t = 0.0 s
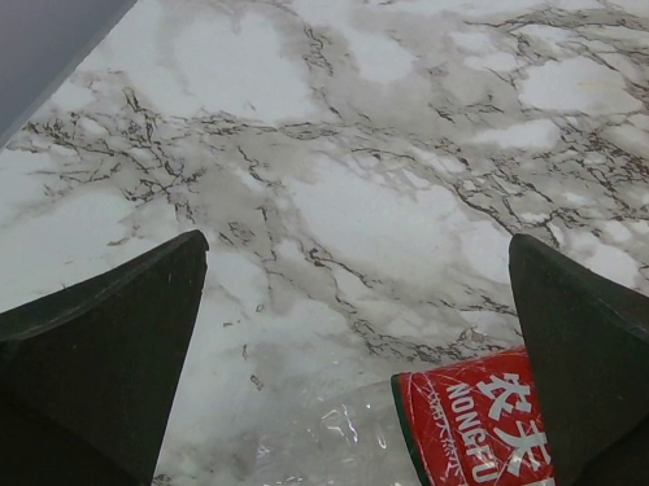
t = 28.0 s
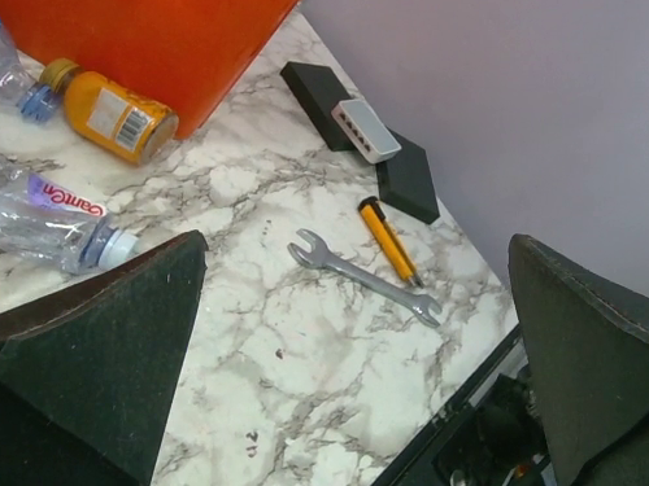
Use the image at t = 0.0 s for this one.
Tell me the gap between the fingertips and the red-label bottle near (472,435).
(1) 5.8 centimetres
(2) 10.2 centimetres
(1) 5.8 centimetres
